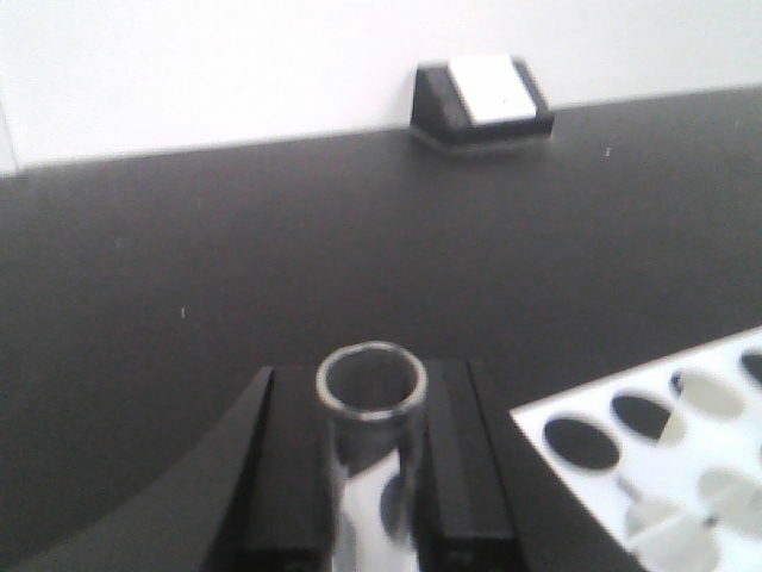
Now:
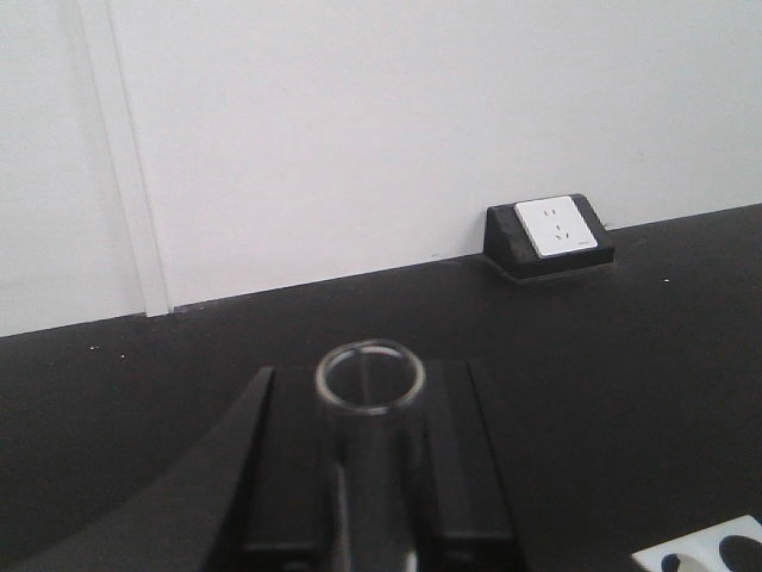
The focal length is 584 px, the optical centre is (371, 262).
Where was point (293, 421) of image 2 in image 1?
on the gripper
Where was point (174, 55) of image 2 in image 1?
out of view
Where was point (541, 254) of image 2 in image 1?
[475, 121]
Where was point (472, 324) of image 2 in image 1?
[397, 190]
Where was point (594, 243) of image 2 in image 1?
[532, 113]
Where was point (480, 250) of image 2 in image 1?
[408, 116]
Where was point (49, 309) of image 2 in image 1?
out of view
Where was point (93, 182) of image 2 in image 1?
out of view
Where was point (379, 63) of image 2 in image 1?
out of view
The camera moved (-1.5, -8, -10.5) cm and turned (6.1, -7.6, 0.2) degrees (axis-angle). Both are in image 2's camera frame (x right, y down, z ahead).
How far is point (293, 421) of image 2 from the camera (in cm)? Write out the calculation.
Same point in image 1: it moves with the camera, so can't triangulate
Depth ≈ 9.7 cm
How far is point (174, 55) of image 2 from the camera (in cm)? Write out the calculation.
Same point in image 1: out of view, so can't triangulate
Depth ≈ 59.5 cm
